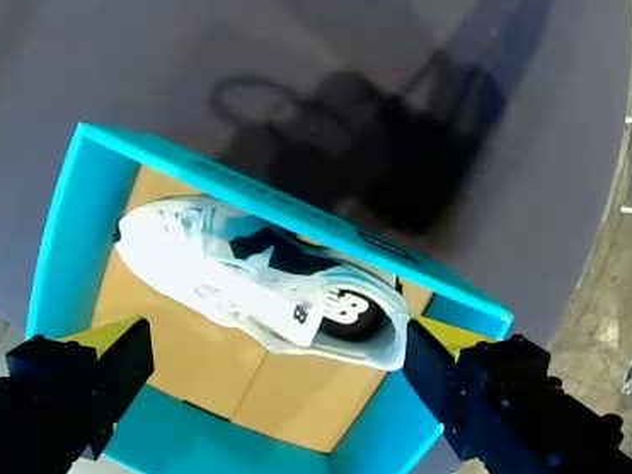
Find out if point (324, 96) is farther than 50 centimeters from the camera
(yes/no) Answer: no
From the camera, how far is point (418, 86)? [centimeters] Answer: About 35.9 centimeters from the camera.
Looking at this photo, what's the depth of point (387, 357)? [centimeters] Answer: Roughly 29.5 centimeters from the viewpoint.
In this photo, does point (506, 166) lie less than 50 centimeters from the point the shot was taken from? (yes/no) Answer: yes
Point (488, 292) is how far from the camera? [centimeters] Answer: Its depth is about 41.4 centimeters.
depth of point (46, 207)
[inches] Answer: I'd say 13.8 inches.
